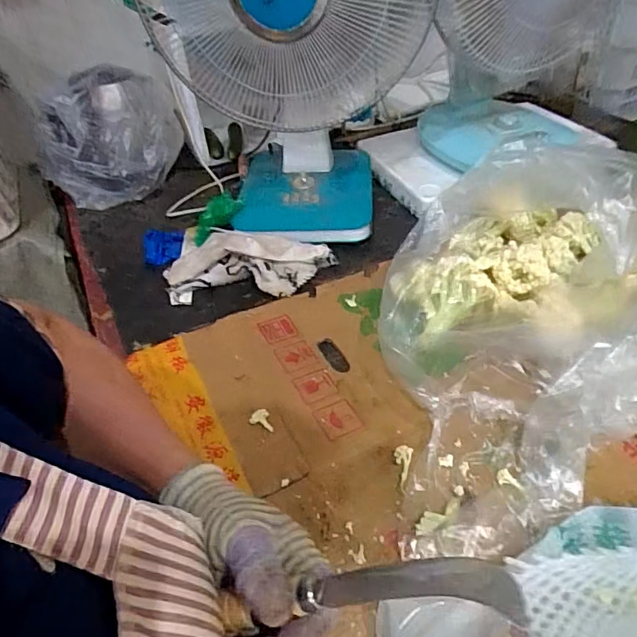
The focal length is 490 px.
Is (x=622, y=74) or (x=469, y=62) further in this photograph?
(x=622, y=74)

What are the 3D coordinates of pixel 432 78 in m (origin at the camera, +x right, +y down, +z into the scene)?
(0.327, -0.689, 1.410)

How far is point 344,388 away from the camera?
0.620 metres

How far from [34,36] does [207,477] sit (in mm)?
1156

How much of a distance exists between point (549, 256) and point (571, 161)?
0.417 feet

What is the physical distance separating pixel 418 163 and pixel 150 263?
559 millimetres

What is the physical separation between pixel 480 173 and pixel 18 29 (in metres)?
1.036

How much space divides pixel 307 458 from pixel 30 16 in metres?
1.111

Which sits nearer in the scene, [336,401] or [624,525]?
[624,525]

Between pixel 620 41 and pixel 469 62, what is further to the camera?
pixel 620 41

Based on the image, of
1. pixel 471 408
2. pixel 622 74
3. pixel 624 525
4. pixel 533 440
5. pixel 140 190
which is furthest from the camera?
pixel 622 74

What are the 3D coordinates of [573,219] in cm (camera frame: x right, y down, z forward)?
(37.5, -14.5, 72.3)

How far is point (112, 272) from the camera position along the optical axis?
89.5 centimetres

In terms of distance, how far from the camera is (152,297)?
32.10 inches

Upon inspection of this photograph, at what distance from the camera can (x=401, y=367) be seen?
0.582 meters

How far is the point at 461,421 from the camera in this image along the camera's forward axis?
1.835 ft

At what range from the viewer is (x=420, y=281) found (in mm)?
651

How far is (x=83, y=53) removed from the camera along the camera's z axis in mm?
1093

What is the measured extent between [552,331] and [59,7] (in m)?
1.173

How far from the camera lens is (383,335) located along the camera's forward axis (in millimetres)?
605

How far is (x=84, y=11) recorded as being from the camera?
1.067 metres

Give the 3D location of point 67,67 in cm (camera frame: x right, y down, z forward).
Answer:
(-55.7, -55.8, 109.3)

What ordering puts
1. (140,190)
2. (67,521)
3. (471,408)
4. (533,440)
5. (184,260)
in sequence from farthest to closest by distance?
(140,190), (184,260), (471,408), (533,440), (67,521)
